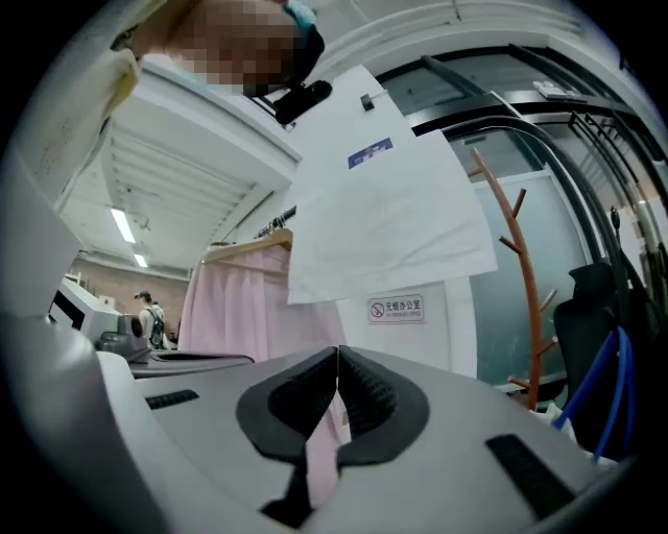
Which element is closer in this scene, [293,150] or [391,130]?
[391,130]

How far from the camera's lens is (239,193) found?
1.699 m

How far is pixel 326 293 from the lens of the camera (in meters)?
0.319

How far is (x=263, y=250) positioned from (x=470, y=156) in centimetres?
152.6

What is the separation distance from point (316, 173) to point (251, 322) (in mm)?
1188

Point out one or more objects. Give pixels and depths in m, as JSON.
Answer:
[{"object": "garment", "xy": [236, 304], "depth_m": 0.325}]

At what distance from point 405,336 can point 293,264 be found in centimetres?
53.2

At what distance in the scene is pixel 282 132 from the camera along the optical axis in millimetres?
1153

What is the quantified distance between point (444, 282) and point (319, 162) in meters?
1.237

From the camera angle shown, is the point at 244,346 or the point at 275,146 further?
the point at 275,146

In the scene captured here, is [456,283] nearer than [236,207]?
Yes

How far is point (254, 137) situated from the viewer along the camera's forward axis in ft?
3.318

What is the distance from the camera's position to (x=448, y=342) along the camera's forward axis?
0.494m

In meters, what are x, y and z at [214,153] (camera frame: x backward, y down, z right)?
(-0.888, -0.927, -0.994)

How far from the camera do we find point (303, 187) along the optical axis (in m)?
1.198

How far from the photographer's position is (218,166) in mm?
1243

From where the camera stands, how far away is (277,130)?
1102mm

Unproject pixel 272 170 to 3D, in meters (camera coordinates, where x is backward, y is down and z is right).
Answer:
(-1.178, -0.866, -0.577)
